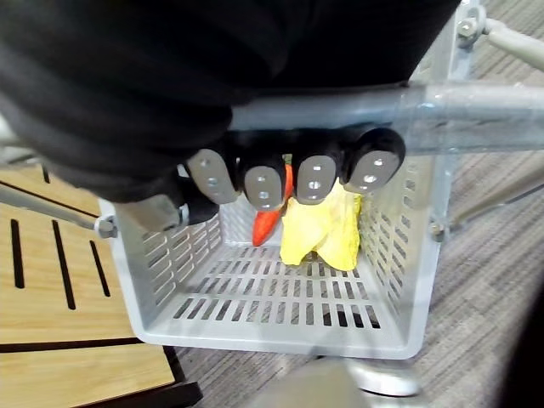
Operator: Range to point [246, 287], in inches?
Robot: Approx. 12.6 inches
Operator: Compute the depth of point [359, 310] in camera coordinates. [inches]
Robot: Approx. 10.5 inches
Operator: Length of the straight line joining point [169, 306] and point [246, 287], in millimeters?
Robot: Approx. 91 millimeters
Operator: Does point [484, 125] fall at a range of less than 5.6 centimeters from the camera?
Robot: No
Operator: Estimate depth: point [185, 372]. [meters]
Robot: Approx. 0.717 meters
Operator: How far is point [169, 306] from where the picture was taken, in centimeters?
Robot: Approx. 29.0 centimeters
